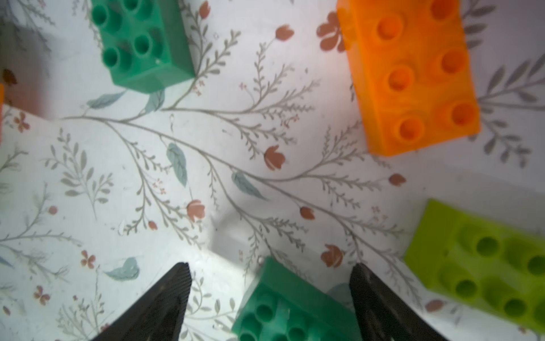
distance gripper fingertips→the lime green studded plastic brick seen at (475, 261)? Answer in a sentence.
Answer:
The lime green studded plastic brick seen at (475, 261) sits 8.2 cm from the gripper's fingertips.
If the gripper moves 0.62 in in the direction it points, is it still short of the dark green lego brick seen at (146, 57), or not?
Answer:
Yes.
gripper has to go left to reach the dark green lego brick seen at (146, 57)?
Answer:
Yes.
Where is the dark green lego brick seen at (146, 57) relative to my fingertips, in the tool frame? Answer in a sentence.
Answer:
In the end effector's own frame, reaching the dark green lego brick seen at (146, 57) takes a move of 5.3 cm left, 9.0 cm up and 2.8 cm forward.
